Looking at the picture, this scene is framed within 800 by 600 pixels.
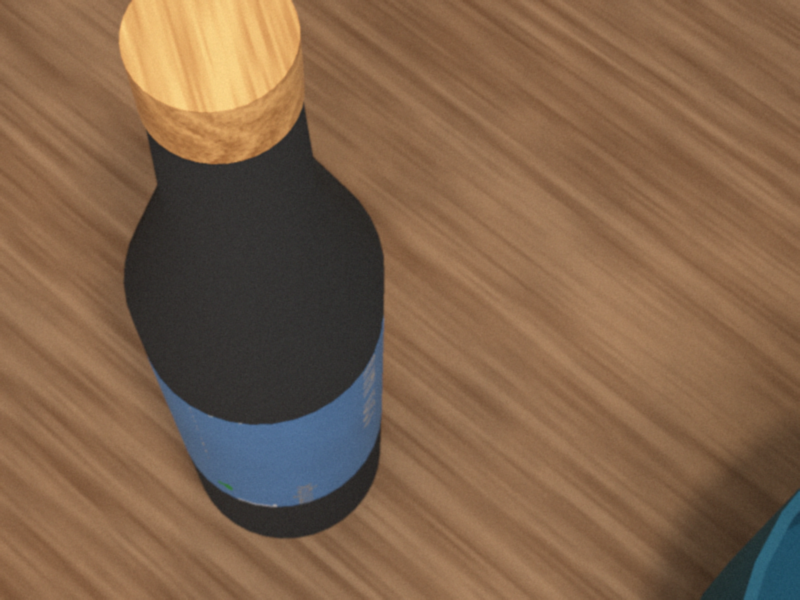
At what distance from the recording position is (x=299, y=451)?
339 millimetres

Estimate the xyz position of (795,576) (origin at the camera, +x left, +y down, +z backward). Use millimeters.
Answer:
(-123, 86, -415)

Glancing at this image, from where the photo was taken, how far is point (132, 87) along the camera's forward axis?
0.730 feet

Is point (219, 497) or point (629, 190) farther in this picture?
point (629, 190)

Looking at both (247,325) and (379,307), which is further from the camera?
(379,307)

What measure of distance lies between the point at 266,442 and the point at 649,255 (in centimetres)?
18.8

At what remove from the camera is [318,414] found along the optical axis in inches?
12.59

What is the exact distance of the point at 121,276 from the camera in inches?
17.96

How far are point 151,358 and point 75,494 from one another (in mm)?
135

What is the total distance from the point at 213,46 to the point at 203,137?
15mm

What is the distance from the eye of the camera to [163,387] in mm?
326

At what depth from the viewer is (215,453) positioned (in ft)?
1.140

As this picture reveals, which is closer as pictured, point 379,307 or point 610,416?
point 379,307

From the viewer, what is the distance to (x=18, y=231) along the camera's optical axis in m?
0.462

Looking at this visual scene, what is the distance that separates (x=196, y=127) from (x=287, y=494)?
174 millimetres

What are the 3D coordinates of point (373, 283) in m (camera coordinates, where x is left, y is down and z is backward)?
(0.006, -0.004, -0.300)

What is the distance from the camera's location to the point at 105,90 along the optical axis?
48.6 cm

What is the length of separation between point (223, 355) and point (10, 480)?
172mm

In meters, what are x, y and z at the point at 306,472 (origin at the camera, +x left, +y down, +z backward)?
(0.025, 0.046, -0.358)

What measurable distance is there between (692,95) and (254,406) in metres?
0.254

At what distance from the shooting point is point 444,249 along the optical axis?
0.463m

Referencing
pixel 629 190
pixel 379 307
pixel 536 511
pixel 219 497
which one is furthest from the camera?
pixel 629 190

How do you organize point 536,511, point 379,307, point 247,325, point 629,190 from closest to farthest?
point 247,325
point 379,307
point 536,511
point 629,190
